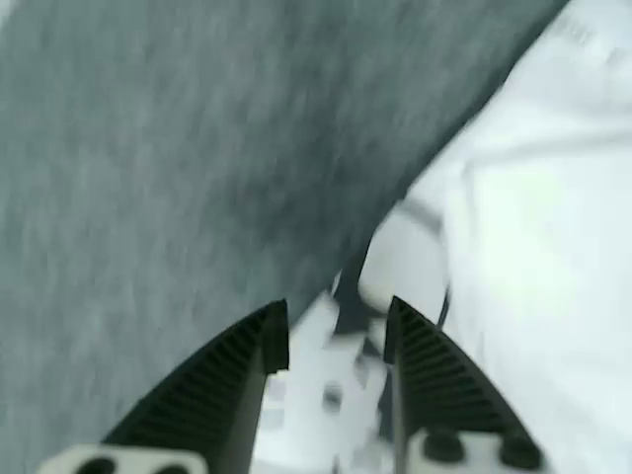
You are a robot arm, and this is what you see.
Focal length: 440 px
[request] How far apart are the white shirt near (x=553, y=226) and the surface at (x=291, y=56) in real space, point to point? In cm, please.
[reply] 13.4 cm
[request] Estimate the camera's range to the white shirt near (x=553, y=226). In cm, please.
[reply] 16.6 cm
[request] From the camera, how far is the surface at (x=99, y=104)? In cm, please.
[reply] 22.8 cm
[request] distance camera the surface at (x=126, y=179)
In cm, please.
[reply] 22.0 cm
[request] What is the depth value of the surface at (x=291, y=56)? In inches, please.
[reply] 8.2 in
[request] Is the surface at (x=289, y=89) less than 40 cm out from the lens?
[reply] Yes
